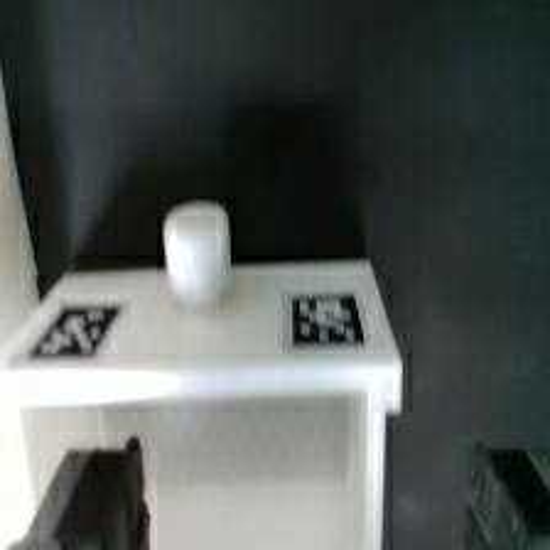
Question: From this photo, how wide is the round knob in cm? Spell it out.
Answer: Two centimetres

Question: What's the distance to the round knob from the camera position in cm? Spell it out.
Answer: Eleven centimetres

